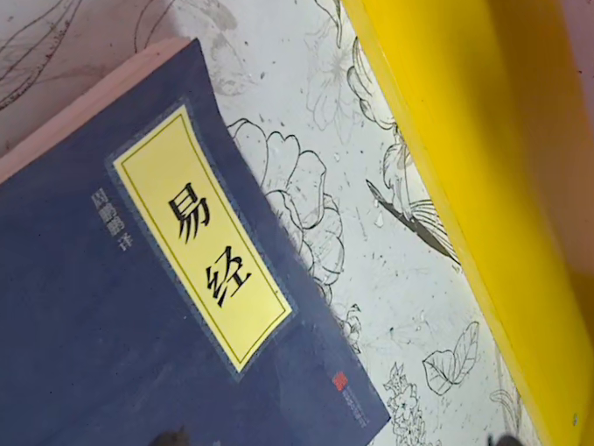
> Point column 294, row 418 or point column 493, row 246: which one is nearer the camera?
I'd say point column 294, row 418.
> Point column 32, row 288 or point column 267, row 13: which one is nearer the camera?
I'd say point column 32, row 288.
> Point column 463, row 231 or point column 17, row 393: which one is nearer the camera?
I'd say point column 17, row 393.
> Could you estimate how far point column 351, row 307 is from the camera? In inches, please.
12.2 inches.
